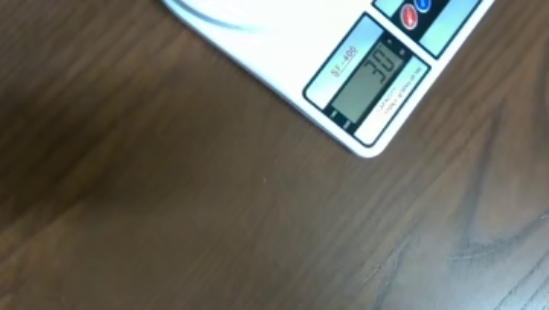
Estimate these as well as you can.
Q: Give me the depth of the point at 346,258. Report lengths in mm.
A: 311 millimetres
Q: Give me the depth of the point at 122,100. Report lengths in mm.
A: 331 millimetres
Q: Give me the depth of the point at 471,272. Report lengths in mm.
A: 306 millimetres
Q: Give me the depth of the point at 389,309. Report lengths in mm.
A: 305 millimetres
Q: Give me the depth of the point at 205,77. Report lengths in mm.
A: 331 millimetres
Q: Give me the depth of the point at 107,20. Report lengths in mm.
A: 339 millimetres
